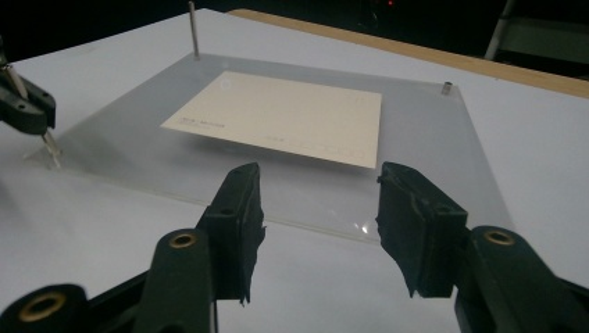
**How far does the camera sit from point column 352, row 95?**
Around 31.7 centimetres.

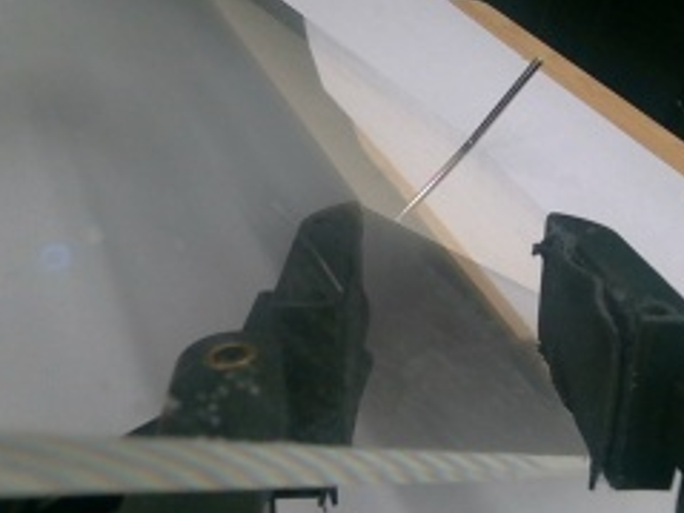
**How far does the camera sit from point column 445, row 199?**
Around 34.3 centimetres.

